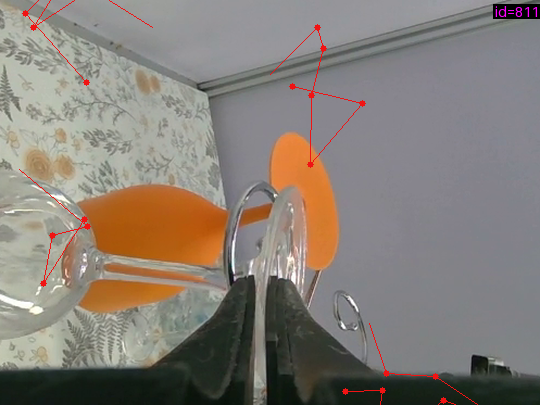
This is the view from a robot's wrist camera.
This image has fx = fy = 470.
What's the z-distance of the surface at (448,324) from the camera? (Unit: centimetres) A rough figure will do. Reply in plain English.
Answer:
I'd estimate 89cm.
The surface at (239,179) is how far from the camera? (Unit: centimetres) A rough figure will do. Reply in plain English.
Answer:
101cm.
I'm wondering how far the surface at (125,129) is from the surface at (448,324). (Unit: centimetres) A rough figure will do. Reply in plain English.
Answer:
roughly 68cm
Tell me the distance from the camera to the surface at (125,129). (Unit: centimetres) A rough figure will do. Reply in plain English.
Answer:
I'd say 69cm.
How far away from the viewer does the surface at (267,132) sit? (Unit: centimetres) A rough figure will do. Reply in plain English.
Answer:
Looks like 99cm.
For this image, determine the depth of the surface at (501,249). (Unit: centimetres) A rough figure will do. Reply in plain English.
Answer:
Estimated at 86cm.
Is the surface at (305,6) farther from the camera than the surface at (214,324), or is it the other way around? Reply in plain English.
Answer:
The surface at (305,6).
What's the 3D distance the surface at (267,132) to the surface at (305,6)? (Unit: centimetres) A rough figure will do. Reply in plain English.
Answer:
Straight line: 31cm.
